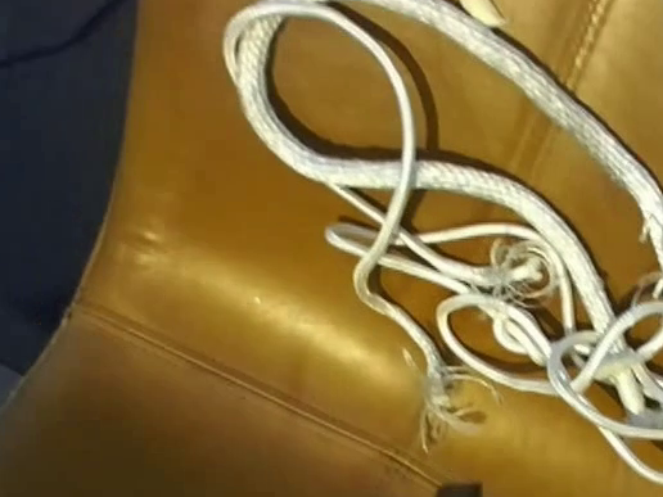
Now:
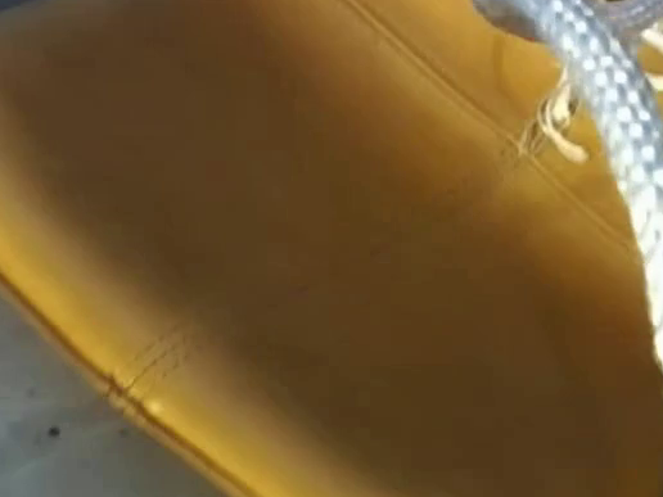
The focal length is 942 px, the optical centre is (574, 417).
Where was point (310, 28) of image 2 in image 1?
[177, 414]
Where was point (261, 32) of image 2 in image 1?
[132, 442]
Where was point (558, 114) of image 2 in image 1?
[431, 426]
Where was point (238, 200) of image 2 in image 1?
out of view
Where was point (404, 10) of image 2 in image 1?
[261, 362]
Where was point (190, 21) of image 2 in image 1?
[63, 464]
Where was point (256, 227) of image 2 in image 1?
out of view
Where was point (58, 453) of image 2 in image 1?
out of view
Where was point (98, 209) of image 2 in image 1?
out of view
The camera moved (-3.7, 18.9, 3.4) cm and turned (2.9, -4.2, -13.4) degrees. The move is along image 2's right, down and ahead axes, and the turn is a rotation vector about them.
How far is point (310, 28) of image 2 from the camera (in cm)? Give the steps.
In image 1: (177, 414)
Lens distortion: small
With the camera's turn undone = (177, 414) rotated by (-2.9, 4.2, 13.4) degrees = (261, 379)
Parallax in y = 379 - 28 = 351 px
Pixels from centre = 379 - 417 = -38 px
Depth = (focal length · move down - pixels from centre · move ahead) / parallax = (942 · 18.9 - (-38) · 3.4) / 351 = (17803.8 - (-129.2)) / 351 = 17933 / 351 = 51.1 cm
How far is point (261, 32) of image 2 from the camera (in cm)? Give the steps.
In image 1: (132, 442)
Lens distortion: small
With the camera's turn undone = (132, 442) rotated by (-2.9, 4.2, 13.4) degrees = (214, 396)
Parallax in y = 396 - 32 = 364 px
Pixels from centre = 396 - 417 = -21 px
Depth = (focal length · move down - pixels from centre · move ahead) / parallax = (942 · 18.9 - (-21) · 3.4) / 364 = (17803.8 - (-71.4)) / 364 = 17875.2 / 364 = 49.1 cm
